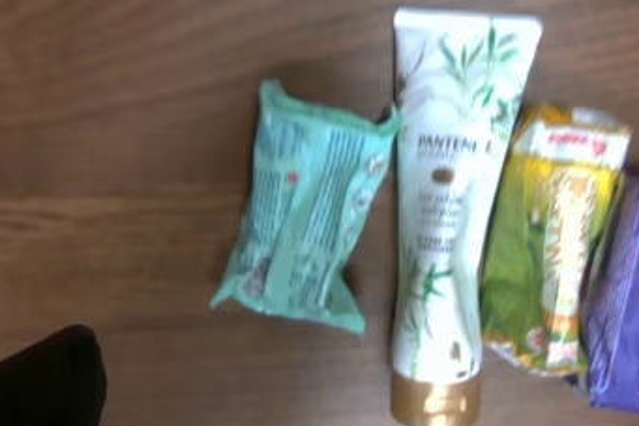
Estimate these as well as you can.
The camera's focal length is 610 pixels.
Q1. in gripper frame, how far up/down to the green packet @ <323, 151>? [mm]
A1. Down 63 mm

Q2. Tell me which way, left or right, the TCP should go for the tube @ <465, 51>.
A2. Right

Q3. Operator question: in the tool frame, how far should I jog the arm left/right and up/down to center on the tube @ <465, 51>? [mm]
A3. Right 28 mm, then down 22 mm

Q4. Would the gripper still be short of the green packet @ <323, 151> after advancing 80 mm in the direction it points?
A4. Yep

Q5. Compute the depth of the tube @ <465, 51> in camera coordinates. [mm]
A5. 312 mm

